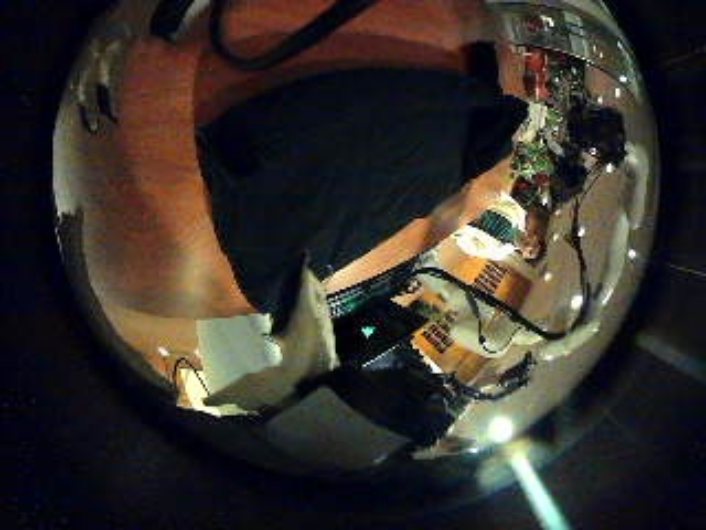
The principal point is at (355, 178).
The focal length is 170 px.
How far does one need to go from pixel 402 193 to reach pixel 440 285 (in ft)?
1.575

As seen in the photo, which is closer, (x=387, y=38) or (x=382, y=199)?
(x=387, y=38)

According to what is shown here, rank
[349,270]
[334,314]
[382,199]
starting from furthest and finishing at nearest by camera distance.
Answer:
1. [334,314]
2. [349,270]
3. [382,199]

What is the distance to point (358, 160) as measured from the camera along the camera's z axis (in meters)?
0.156

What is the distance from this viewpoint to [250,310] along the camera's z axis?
16.6 cm

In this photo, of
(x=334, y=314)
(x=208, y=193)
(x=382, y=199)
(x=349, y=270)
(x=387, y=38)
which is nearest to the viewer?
(x=208, y=193)

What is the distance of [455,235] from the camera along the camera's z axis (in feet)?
3.681

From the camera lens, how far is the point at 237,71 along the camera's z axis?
0.272 ft

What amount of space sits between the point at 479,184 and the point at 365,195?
0.434 meters

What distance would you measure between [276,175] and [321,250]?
0.097m

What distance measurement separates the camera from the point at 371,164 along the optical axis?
16.5 centimetres

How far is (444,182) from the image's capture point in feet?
0.833

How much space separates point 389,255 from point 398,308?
0.450m

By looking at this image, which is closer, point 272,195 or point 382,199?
point 272,195

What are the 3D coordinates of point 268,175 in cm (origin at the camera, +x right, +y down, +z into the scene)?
(-6.6, -0.2, 11.7)

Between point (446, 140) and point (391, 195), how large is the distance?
0.391 feet

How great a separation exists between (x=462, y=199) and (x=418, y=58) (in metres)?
0.354

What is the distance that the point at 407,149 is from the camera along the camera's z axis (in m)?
0.182

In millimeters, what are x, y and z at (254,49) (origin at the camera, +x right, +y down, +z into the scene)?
(-68, -87, 82)

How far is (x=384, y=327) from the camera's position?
0.428 metres

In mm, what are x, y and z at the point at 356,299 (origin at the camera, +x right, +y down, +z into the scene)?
(2, 342, 411)

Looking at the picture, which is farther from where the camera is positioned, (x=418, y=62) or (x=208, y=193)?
(x=418, y=62)

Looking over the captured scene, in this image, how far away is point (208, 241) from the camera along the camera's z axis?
11.2 cm
